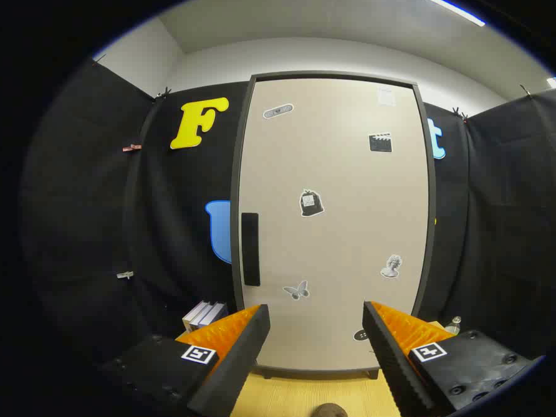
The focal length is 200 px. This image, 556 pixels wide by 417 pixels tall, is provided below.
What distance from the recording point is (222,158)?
882mm

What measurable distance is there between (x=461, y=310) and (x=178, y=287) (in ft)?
4.853

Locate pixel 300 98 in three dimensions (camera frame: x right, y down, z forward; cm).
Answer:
(3.4, -26.4, 36.8)

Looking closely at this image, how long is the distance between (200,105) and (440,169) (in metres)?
1.351

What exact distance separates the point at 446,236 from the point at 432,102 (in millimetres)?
951

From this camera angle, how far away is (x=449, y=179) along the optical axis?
0.810 meters

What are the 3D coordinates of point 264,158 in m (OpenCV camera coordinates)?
(-0.028, -0.110, 0.379)

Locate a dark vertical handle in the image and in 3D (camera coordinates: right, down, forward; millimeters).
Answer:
(250, 248), at (-55, 86, 381)

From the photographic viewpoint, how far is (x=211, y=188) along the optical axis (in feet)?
2.870

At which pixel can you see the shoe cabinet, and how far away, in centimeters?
(334, 223), 35.1 centimeters

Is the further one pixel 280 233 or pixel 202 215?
pixel 202 215

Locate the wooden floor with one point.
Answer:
[280, 401]

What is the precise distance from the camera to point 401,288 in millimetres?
322

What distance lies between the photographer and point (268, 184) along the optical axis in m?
0.375

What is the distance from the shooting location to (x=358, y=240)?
342 mm

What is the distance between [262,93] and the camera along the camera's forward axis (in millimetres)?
385

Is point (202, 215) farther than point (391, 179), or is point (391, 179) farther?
point (202, 215)

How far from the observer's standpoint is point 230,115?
2.940 feet

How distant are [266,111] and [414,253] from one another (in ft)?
1.446
